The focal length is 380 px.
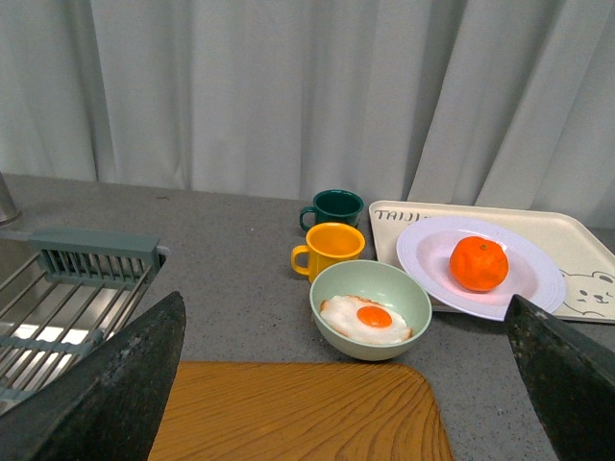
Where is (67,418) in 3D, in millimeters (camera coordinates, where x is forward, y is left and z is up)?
(59, 37, -28)

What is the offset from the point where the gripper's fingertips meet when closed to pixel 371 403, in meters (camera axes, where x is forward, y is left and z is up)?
(0.261, -0.051, -0.141)

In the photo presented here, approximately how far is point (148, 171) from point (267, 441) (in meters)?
0.560

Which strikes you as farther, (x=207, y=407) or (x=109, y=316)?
(x=109, y=316)

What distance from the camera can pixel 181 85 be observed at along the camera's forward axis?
0.634 meters

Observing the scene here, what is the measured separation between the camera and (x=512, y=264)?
0.572 m

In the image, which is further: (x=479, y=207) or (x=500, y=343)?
(x=479, y=207)

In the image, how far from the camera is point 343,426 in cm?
34.1

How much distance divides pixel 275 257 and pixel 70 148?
463mm

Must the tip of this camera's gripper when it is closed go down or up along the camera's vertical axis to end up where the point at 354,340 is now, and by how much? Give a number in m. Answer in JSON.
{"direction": "down", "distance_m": 0.083}

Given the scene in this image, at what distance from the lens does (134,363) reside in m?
0.073

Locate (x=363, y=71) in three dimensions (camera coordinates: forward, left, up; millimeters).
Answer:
(585, -87, 252)

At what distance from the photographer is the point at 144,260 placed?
578mm

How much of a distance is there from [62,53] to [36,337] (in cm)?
44.8

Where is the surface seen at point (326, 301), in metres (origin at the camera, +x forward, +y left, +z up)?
(0.454, -0.023, -0.077)

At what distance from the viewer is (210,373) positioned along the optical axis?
38.4 cm

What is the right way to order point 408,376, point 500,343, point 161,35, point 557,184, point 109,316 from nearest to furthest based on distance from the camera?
point 408,376, point 500,343, point 109,316, point 161,35, point 557,184

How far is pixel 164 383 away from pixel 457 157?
64.6 cm

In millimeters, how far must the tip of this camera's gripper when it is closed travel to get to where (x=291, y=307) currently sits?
390

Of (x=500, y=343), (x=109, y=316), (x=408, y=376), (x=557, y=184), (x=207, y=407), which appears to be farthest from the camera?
(x=557, y=184)

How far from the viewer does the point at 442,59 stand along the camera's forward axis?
575 millimetres

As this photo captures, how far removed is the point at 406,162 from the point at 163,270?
0.434 metres

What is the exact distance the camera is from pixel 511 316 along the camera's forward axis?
0.096 meters

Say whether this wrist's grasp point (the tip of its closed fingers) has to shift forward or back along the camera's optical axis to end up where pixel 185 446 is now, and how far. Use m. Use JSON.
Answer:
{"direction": "forward", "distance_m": 0.217}

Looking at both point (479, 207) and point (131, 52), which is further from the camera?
point (479, 207)

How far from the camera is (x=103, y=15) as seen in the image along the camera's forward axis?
562 mm

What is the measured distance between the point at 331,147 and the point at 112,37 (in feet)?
1.241
